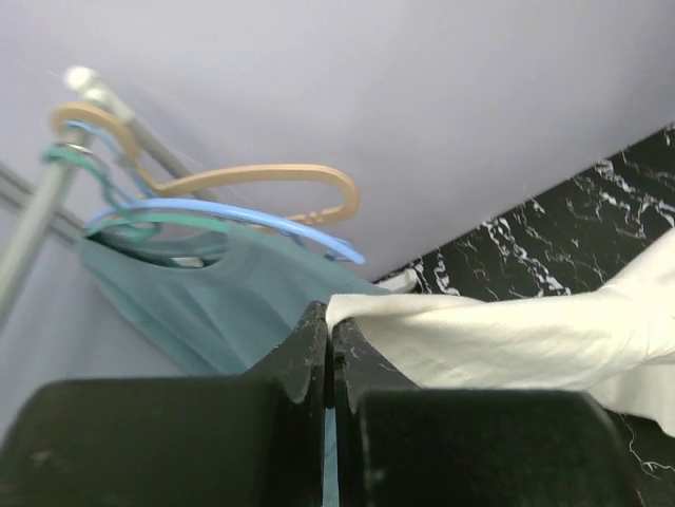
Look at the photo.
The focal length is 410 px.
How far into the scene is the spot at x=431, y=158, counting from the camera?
about 0.655 m
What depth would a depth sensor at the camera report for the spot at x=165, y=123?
about 0.512 m
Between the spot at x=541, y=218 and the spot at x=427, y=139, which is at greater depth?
the spot at x=541, y=218
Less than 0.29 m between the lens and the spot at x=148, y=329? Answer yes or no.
no
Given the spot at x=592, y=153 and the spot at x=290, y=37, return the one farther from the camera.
the spot at x=592, y=153
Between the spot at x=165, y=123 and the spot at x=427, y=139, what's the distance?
about 0.372 m
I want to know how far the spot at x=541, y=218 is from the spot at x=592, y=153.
about 0.147 m
